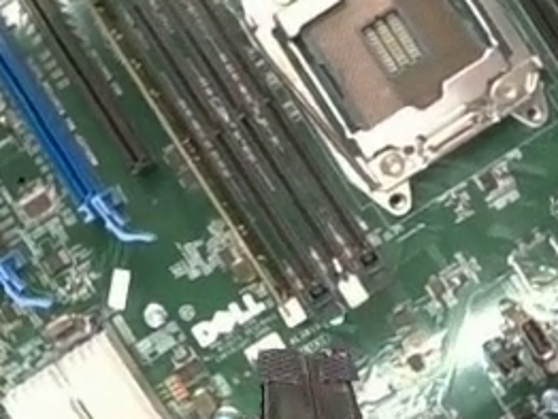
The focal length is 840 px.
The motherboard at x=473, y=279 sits 298 mm from the camera.
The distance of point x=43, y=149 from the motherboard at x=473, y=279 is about 156 mm.
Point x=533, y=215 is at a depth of 295 mm.
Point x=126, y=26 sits 288 mm from the camera.
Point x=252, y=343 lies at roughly 301 mm from the camera.
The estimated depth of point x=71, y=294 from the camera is 301 mm.
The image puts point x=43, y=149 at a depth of 286 mm.
